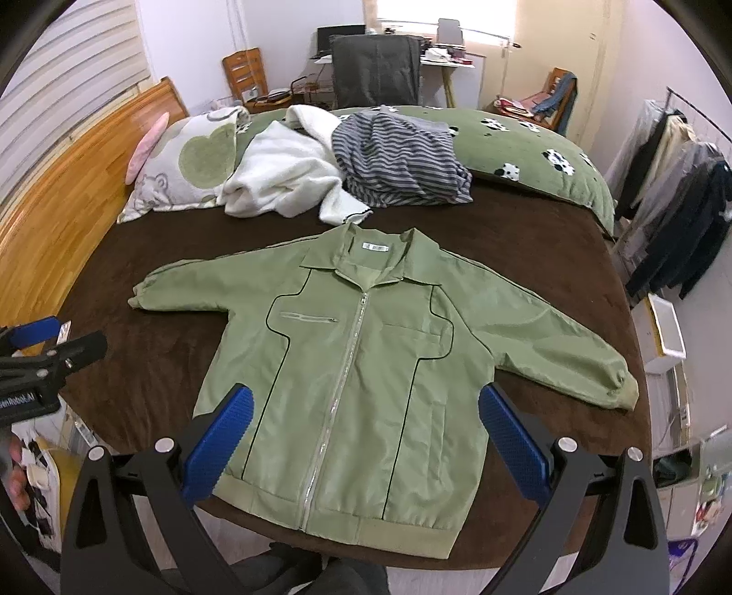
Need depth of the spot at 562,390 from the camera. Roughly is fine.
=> 0.43 metres.
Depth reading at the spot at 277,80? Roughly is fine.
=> 1.73 metres.
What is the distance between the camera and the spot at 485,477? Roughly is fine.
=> 0.37 metres.
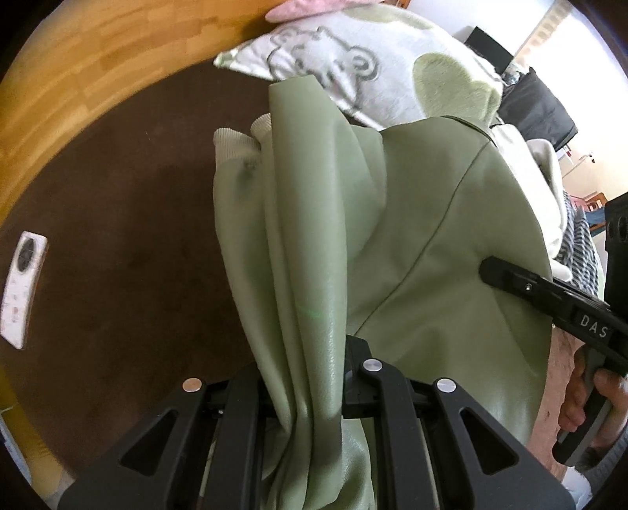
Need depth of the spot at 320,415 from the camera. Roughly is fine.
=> 0.06 metres.
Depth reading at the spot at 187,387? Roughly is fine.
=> 0.06 metres.
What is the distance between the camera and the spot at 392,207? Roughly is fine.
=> 0.16 metres.
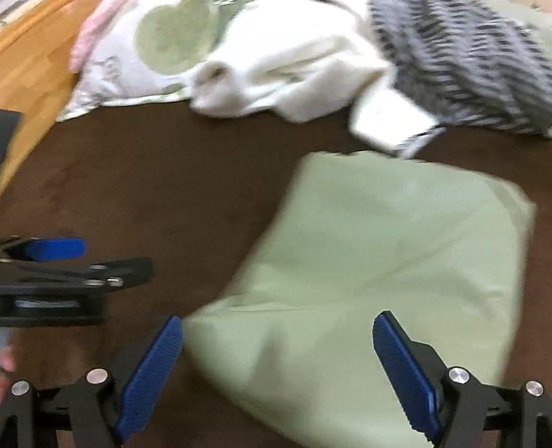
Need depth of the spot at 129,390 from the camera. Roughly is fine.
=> 0.07 metres.
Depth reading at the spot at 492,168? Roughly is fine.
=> 0.36 metres.
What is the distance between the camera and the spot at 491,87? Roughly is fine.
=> 0.34 metres.
